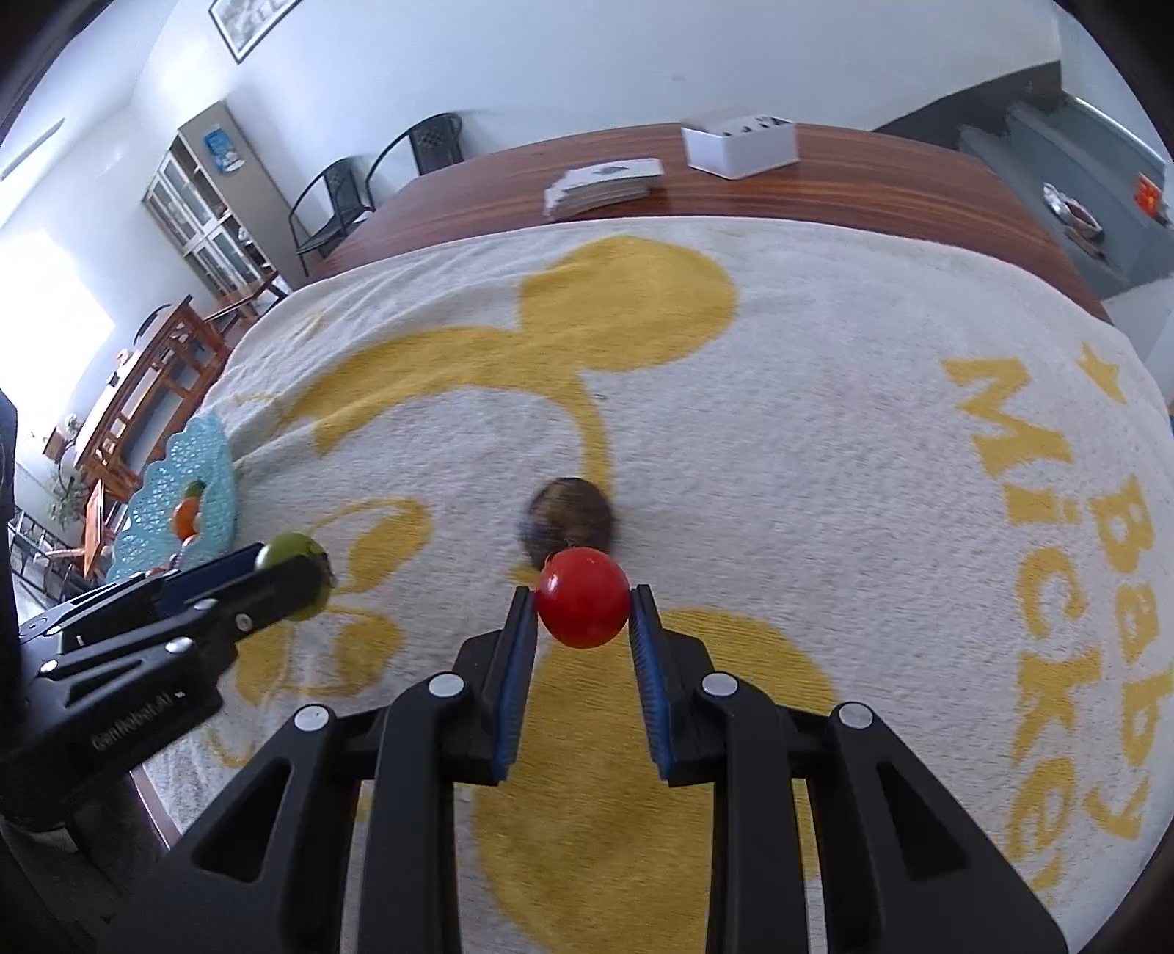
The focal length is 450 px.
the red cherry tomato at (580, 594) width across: 2.4 cm
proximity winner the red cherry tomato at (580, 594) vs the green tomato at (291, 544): the red cherry tomato
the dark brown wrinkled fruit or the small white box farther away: the small white box
